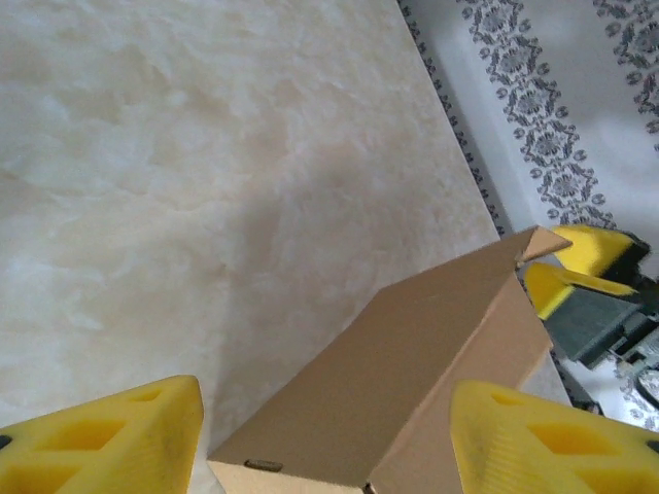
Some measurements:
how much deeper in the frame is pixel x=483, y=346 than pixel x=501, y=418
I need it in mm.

121 mm

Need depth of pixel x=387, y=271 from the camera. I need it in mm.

382 mm

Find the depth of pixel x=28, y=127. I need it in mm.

230 mm

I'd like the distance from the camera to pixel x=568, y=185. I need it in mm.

522 mm

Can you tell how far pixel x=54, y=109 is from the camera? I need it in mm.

240 mm

